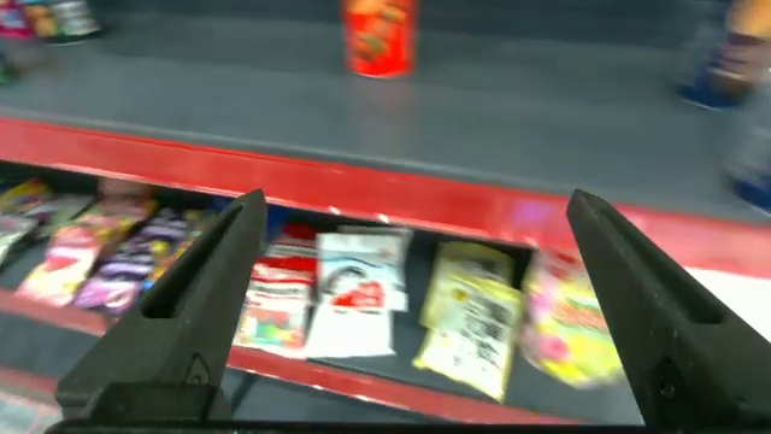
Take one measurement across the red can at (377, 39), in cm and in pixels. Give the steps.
True size: about 7.1 cm
Edges: (346, 39), (415, 39)
Apparent size = 415 - 346 = 69 px
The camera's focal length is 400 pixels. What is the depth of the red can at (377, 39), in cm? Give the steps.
Depth = focal length * true size / apparent size = 400 * 7.1 / 69 = 41.2 cm
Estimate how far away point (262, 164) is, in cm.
31.8
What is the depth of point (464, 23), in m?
0.51
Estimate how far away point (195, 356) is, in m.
0.08
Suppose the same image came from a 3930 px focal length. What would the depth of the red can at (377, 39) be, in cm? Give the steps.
Depth = focal length * true size / apparent size = 3930 * 7.1 / 69 = 404.4 cm
